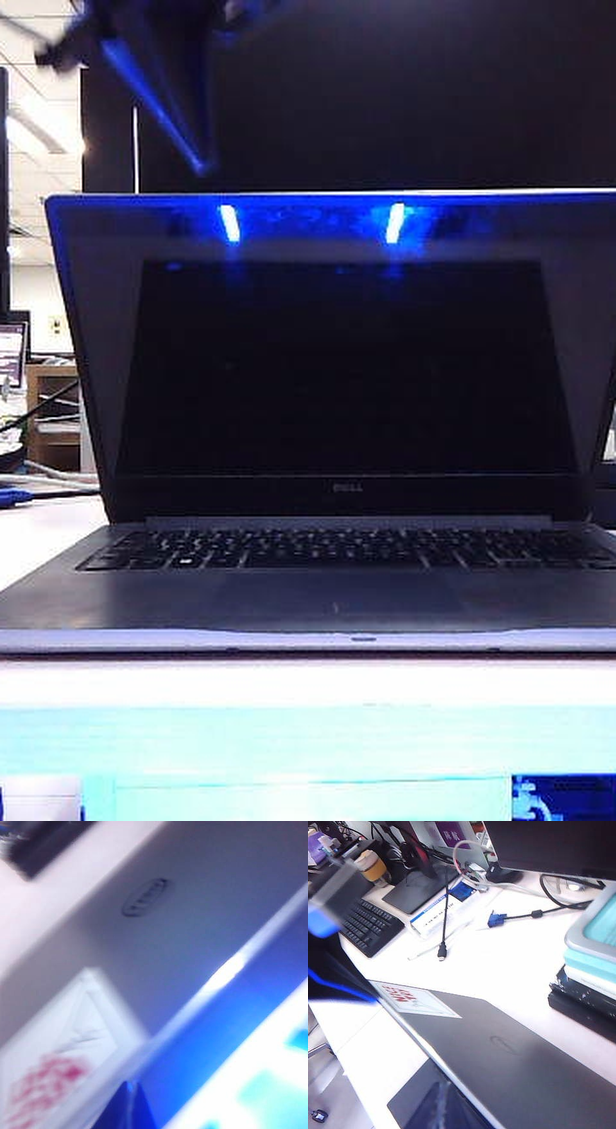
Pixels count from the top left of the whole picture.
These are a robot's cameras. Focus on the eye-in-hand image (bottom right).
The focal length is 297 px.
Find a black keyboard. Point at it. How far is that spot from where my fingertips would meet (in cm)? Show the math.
Where the fingertips would meet: pixel (446, 1086), depth ~ 9.6 cm
Black keyboard: pixel (368, 927), depth ~ 86.7 cm
Ahead = object depth - fingertip depth = 86.7 - 9.6 = 77.1 cm
Right of the fingertips ~ -29.8 cm
Down from the fingertips ~ -16.5 cm
Total distance = sqrt(ahead**2 + right**2 + down**2) = sqrt(77.1**2 + (-29.8)**2 + (-16.5)**2) = 84.3 cm
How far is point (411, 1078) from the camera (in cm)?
49.2
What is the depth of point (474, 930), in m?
0.70
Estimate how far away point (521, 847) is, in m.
0.40
